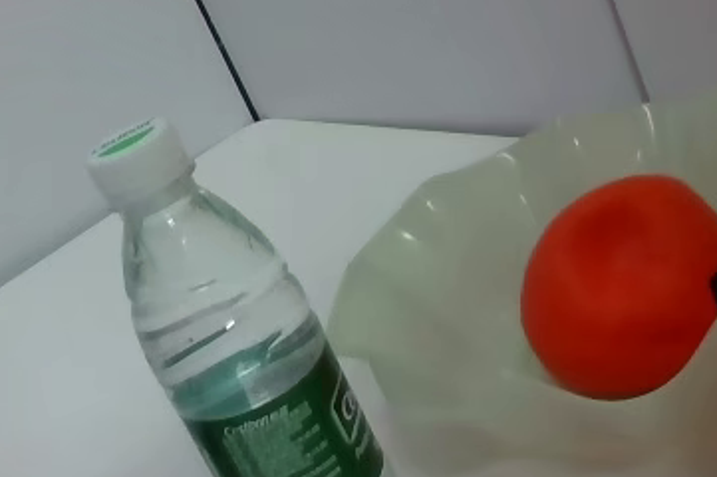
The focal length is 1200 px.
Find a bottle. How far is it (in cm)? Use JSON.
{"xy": [229, 332], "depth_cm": 40.1}
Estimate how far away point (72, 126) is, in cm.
92.1
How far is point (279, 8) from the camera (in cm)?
86.4
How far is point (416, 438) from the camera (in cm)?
49.4
